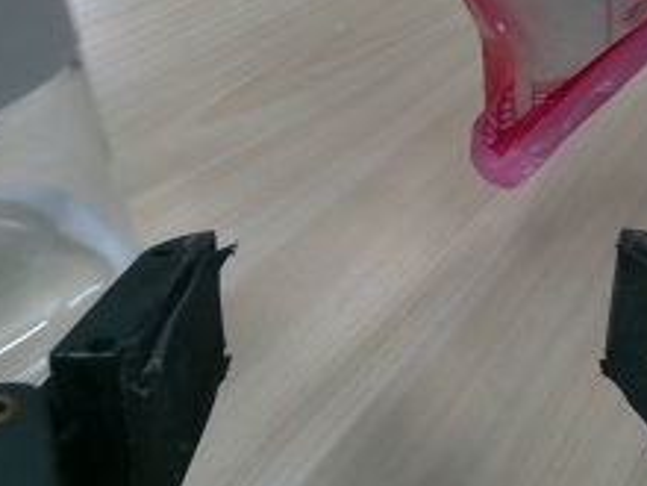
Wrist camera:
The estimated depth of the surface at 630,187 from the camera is 199 mm.
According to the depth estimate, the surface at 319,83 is 248 mm from the camera.
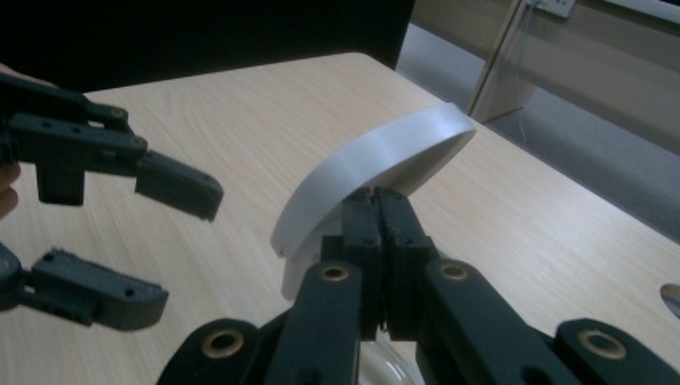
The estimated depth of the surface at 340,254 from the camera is 85 mm.
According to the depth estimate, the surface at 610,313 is 286 mm from the camera.
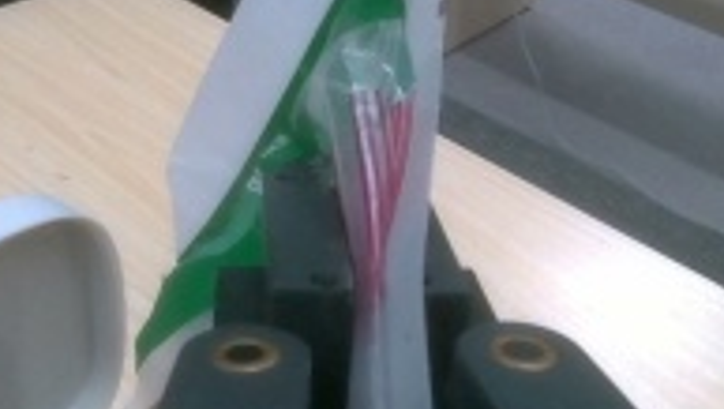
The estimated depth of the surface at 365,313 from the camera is 83 mm.
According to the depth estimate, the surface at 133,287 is 382 mm from the camera.
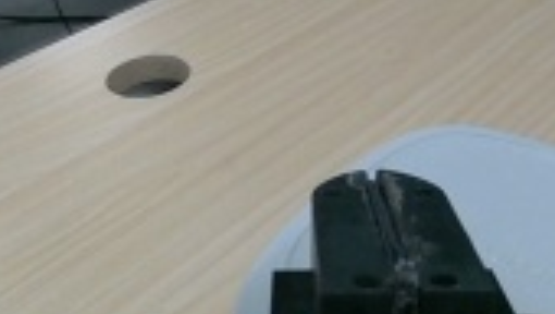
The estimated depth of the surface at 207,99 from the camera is 410 mm.
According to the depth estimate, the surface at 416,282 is 79 mm from the camera.
